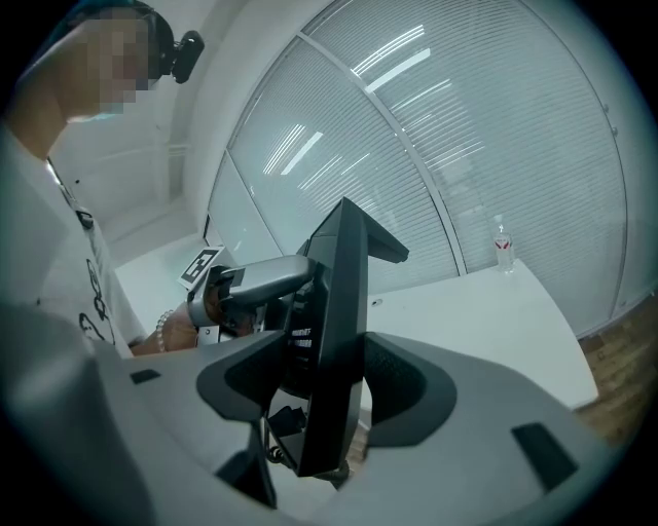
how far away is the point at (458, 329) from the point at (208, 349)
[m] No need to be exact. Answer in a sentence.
From the point at (208, 349) to the point at (458, 329) it is 0.61m.
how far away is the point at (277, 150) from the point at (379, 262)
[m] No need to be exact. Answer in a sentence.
From the point at (379, 262) to the point at (277, 150) it is 0.94m.
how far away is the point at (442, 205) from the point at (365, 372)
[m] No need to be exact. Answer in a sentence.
From the point at (365, 372) to the point at (442, 205) it is 0.69m.
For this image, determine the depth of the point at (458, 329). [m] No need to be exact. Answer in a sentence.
The point at (458, 329) is at a depth of 0.40m.
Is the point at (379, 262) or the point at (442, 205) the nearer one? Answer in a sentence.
Of the point at (442, 205) and the point at (379, 262), the one nearer the lens is the point at (442, 205).
